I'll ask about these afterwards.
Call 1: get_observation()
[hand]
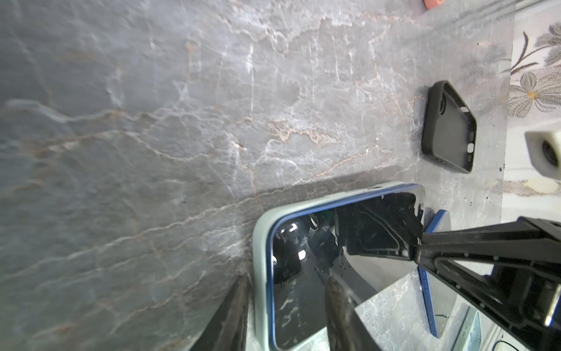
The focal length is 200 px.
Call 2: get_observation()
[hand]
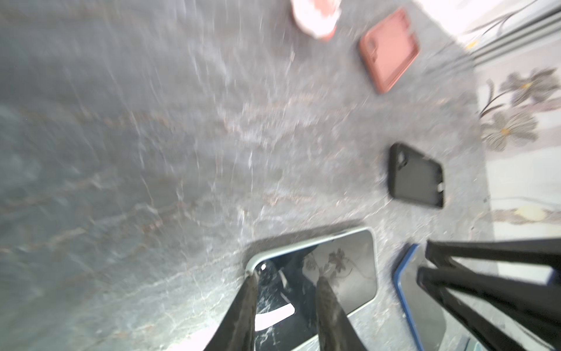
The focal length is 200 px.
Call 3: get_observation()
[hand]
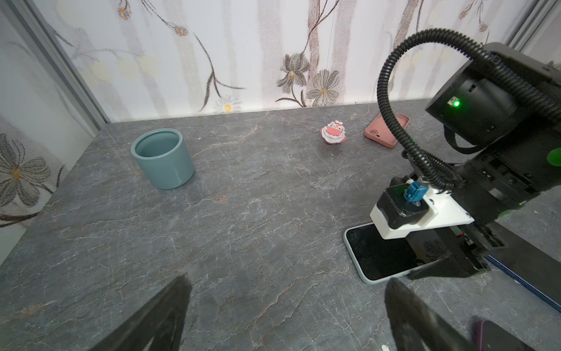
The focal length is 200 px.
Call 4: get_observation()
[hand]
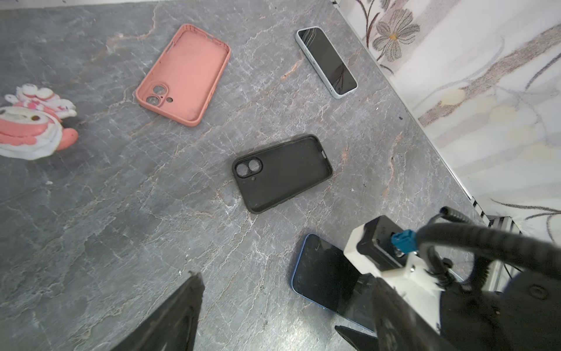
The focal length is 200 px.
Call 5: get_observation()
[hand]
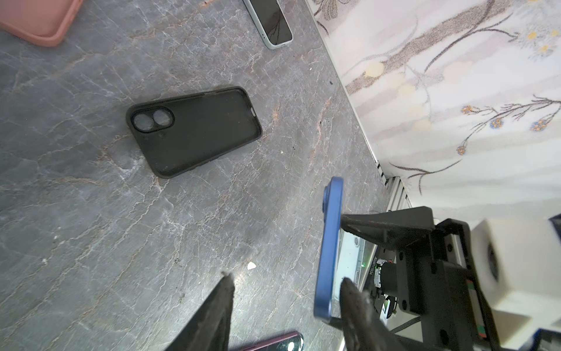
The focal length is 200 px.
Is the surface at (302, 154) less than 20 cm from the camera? no
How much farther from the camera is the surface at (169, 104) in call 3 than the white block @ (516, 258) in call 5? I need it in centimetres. 44.0 cm
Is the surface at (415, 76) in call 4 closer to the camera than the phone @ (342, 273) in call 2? no
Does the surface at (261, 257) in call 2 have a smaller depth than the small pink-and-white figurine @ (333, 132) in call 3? yes
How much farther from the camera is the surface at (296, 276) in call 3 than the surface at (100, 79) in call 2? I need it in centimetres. 14.8 cm
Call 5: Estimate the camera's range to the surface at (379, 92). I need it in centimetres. about 53.7 cm
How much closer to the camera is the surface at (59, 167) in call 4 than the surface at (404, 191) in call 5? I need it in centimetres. 45.0 cm
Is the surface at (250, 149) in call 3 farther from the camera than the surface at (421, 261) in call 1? yes
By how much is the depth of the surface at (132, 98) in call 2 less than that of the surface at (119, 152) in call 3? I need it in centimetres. 28.6 cm
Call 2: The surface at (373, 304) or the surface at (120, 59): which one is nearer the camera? the surface at (120, 59)
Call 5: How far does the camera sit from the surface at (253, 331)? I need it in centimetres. about 24.4 cm
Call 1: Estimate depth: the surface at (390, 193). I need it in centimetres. about 15.0 cm
